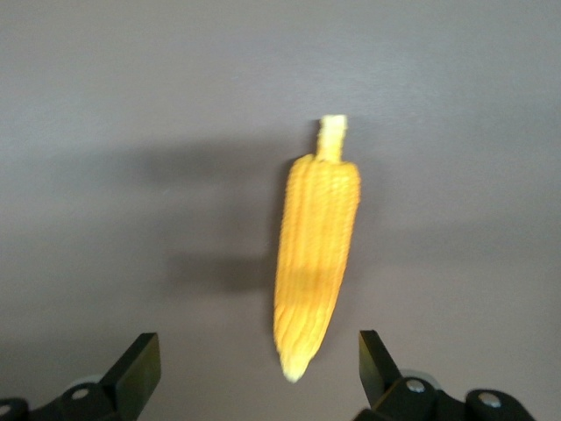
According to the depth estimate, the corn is 225 mm from the camera.
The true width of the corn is 48 mm.
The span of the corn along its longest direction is 202 mm.
